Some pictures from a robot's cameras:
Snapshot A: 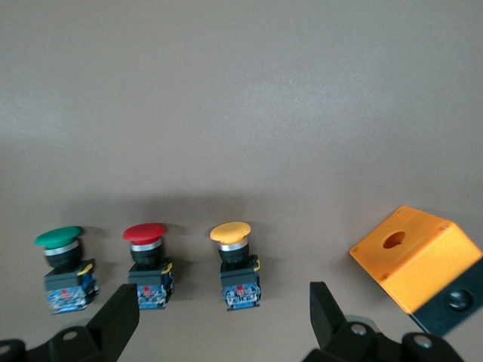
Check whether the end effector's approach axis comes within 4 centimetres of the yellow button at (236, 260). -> yes
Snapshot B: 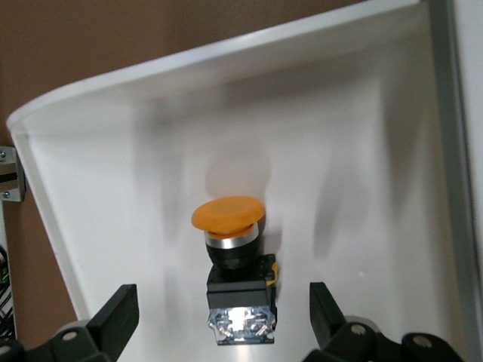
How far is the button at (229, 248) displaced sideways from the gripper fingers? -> right 0.4 centimetres
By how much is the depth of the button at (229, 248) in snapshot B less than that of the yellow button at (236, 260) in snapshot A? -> 12.2 centimetres
